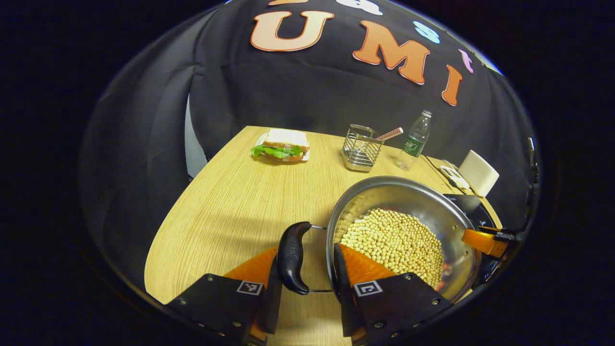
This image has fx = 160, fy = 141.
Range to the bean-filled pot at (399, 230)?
I'd say 21.1 centimetres.
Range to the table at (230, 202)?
I'd say 22.7 centimetres.
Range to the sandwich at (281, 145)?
I'd say 33.7 centimetres.
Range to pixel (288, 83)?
I'd say 51.0 centimetres.
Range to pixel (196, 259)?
I'd say 12.9 centimetres.
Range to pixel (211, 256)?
I'd say 14.1 centimetres.
